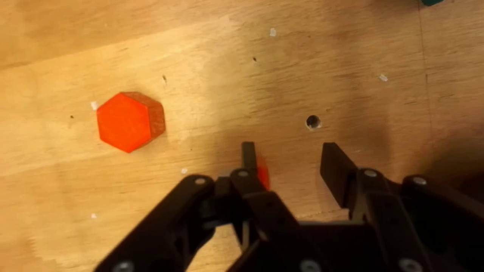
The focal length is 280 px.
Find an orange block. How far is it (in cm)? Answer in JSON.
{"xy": [130, 113], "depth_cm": 17.5}
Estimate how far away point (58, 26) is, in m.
0.197
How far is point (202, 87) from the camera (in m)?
0.199
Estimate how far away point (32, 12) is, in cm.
19.6
